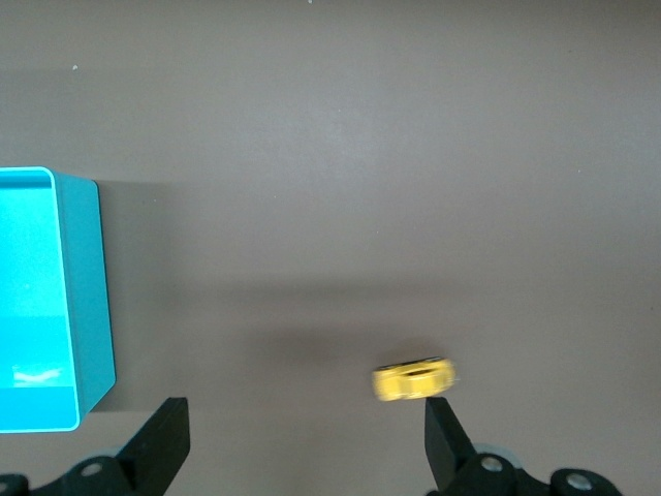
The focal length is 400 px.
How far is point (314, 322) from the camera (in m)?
0.580
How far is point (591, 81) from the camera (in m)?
0.534
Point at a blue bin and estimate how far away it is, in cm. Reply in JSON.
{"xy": [56, 341], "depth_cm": 57.8}
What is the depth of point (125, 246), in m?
0.563
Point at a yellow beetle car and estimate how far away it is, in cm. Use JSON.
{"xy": [426, 377], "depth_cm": 56.0}
